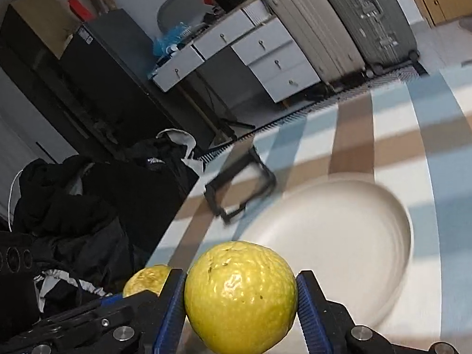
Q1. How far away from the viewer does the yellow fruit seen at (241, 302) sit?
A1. I'd estimate 0.100 m.

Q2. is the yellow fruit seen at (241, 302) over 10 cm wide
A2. No.

